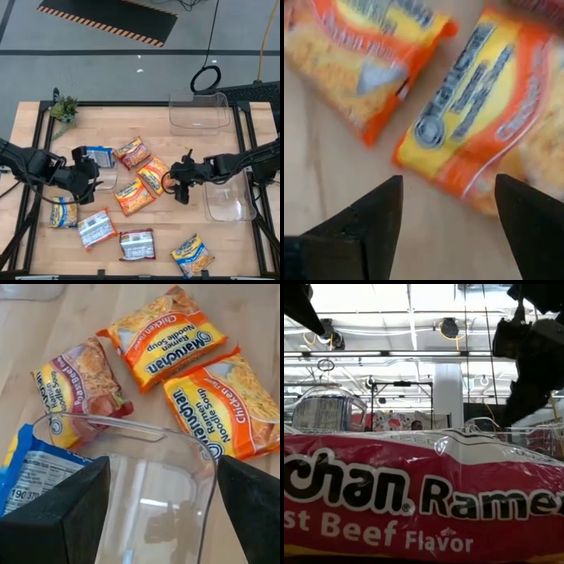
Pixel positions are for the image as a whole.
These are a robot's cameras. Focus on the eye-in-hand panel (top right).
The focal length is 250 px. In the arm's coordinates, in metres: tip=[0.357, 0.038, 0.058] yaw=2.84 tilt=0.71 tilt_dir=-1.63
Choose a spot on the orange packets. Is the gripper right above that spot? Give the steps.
Orange packets: pixel (362, 66)
Where the gripper would land: (458, 197)
Error right in the picture ≈ -0.064 m
Error up in the picture ≈ 0.092 m
Picture right, in the arm's axes = (cos(yaw), sin(yaw)) = (cos(2.84), sin(2.84)) = (-0.955, 0.297)
Picture up, in the arm's axes = (-sin(yaw), cos(yaw)) = (-0.297, -0.955)
Move = error right * picture right + error up * picture up = -0.064 * (-0.955, 0.297) + 0.092 * (-0.297, -0.955) = (0.034, -0.107) m
New position = tip + move = (0.357, 0.038) + (0.034, -0.107) = (0.391, -0.069) m
Distance to move = sqrt(0.034^2 + (-0.107)^2) = 0.112 m
Lined up (within 0.02 m)? 0.112 >= 0.02, so no
